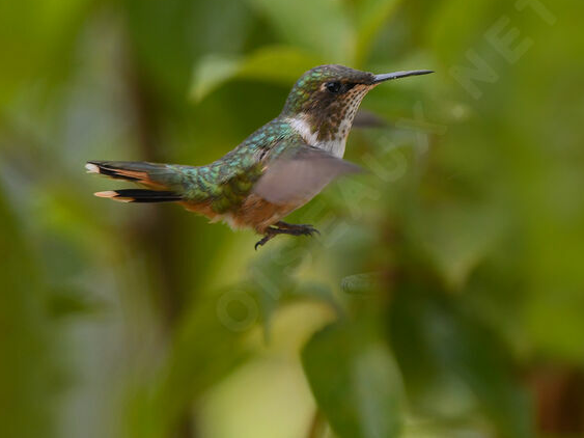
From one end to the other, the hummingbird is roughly 0.07 m.
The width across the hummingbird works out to 0.02 m.
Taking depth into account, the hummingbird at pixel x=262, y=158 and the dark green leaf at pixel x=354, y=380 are 0.12 m apart.
